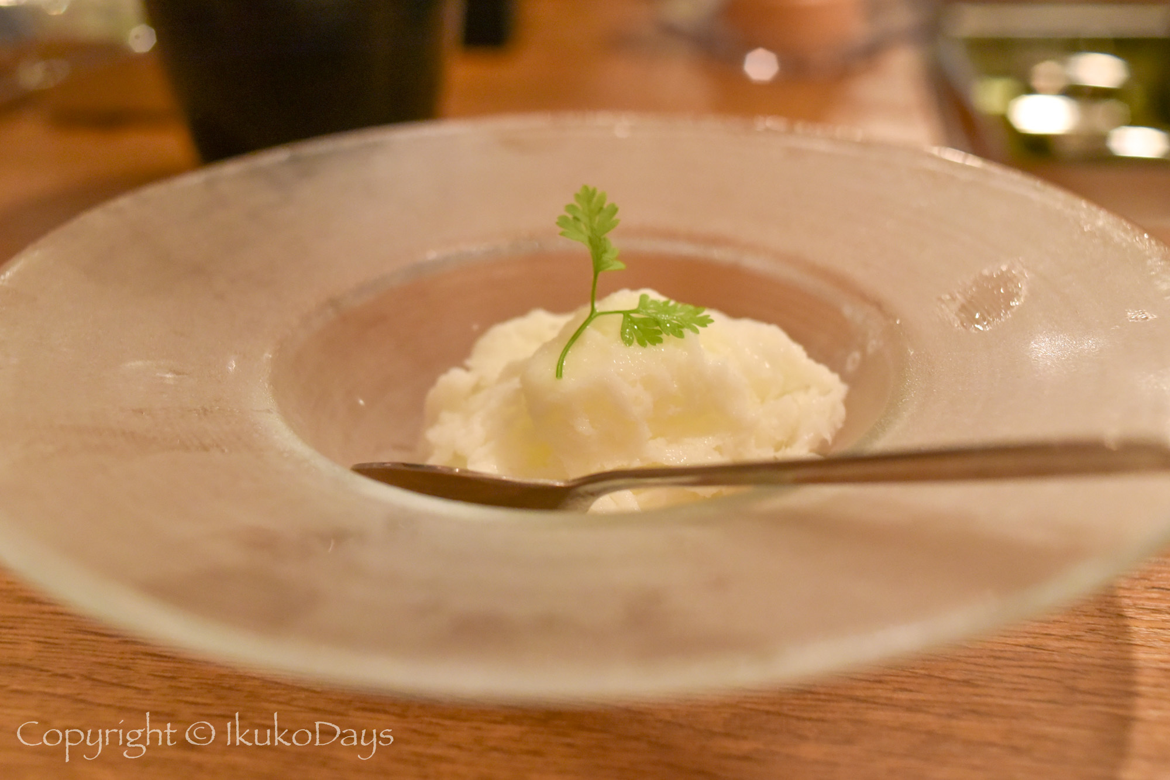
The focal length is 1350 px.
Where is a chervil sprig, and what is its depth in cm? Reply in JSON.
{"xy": [604, 256], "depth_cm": 24.2}
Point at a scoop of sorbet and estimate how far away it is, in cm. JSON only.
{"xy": [628, 402], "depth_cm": 21.9}
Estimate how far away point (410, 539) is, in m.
0.179
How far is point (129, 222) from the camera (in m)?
0.246
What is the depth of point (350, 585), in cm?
17.0
